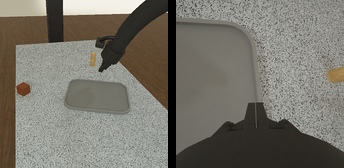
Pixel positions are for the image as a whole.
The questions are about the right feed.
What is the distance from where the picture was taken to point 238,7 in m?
0.248

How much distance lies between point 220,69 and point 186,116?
8.8 cm

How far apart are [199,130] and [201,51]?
0.403ft

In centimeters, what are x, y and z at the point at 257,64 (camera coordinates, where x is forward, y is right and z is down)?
(23.5, -0.4, -3.4)

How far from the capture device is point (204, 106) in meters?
0.207

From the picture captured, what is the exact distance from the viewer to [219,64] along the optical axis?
222 millimetres

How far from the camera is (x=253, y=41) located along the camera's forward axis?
237mm

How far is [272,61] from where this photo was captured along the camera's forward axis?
259mm

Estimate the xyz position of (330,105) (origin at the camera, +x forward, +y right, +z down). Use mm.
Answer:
(293, 150, 45)

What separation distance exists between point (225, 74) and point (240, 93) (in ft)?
0.131

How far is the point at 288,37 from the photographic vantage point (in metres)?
0.277

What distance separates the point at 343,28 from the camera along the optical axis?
0.333 metres

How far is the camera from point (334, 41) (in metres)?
0.319

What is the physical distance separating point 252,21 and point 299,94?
16.7cm

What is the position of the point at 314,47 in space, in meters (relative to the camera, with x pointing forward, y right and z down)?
(0.296, 0.117, -0.078)

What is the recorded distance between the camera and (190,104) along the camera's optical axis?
200mm
